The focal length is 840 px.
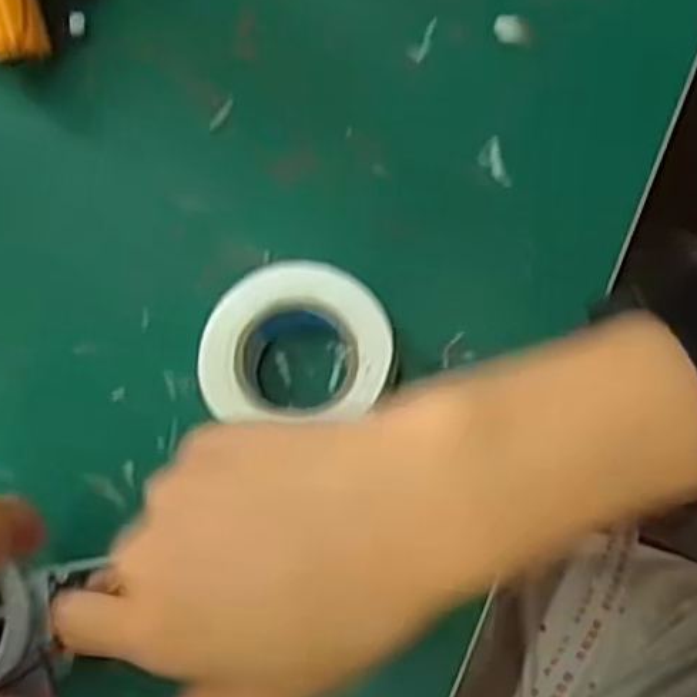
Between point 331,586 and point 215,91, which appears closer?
point 331,586

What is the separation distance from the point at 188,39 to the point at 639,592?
1.159 ft

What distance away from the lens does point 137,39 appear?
1.217ft

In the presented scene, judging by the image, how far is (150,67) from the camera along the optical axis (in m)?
0.366

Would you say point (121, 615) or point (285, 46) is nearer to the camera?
point (121, 615)

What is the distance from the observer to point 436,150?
1.119 feet

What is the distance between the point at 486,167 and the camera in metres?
0.335

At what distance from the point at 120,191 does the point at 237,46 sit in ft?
0.241

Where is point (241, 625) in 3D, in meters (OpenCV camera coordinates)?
(-0.025, 0.068, 0.204)

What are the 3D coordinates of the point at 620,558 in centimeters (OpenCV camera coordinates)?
(16.5, 12.7, 47.8)

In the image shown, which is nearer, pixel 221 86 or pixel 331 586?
pixel 331 586

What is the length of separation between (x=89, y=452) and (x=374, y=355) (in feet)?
0.373

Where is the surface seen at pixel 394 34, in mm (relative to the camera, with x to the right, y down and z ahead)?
(22, -120, 357)

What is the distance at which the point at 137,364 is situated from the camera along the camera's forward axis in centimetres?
33.8

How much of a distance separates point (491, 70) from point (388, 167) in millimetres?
56

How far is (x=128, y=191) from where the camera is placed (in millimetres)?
351

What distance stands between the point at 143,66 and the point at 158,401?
13.1 centimetres

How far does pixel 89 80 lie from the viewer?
1.212ft

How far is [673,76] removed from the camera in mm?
330

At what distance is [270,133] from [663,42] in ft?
0.514

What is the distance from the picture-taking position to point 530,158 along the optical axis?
1.090 feet
